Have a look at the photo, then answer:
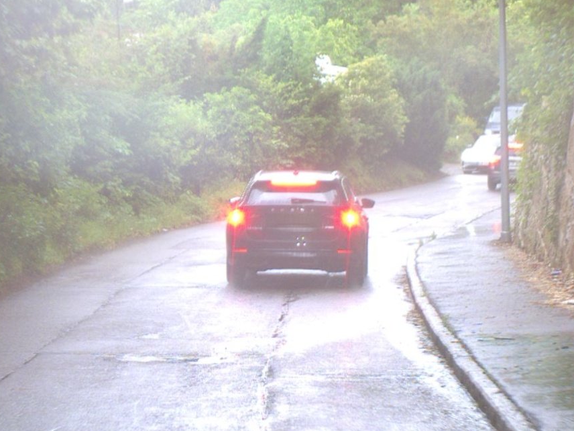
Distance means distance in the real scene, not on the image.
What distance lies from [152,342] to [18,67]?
248 inches

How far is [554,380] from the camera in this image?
14990 millimetres

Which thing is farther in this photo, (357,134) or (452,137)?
(452,137)

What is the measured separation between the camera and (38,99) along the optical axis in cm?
2792

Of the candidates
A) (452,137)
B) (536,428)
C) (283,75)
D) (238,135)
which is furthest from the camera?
(452,137)

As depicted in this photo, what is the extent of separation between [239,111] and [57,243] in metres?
25.7

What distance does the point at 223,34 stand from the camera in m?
63.7

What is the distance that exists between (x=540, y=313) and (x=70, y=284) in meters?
9.20

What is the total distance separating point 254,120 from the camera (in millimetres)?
56454

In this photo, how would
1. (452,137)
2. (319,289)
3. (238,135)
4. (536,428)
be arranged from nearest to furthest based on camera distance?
(536,428) < (319,289) < (238,135) < (452,137)

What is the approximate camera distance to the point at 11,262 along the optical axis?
27.2 metres

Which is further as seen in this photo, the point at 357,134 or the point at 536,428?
the point at 357,134

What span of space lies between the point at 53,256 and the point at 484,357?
15.6m

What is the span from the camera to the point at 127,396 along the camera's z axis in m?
15.4

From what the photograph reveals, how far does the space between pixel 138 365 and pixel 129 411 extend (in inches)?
139

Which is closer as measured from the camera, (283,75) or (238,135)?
(238,135)

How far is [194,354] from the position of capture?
1887 centimetres

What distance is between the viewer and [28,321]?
2258cm

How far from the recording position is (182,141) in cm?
4970

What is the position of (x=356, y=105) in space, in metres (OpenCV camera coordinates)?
(1.90, -3.00, 62.95)

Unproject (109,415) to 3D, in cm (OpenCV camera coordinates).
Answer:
(-109, 122, 1412)

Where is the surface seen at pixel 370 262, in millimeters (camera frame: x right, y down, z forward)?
(1020, 573, 28113)

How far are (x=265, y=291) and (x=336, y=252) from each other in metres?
1.00
